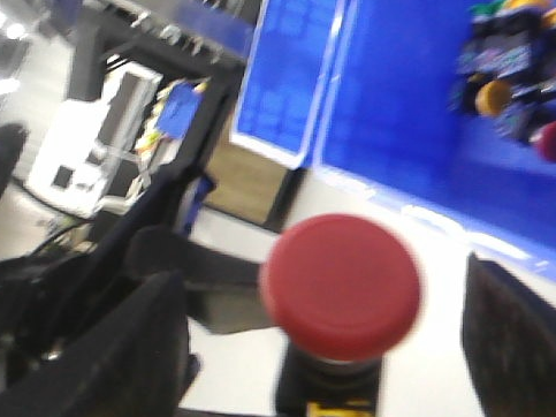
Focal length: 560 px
Q1. where's the red button @ <341, 287> from the tool tip, lateral vertical and depth
A1. In the tool frame, the red button @ <341, 287> is offset from the fingertips by 0.1 inches to the right, 0.2 inches up and 0.1 inches back.

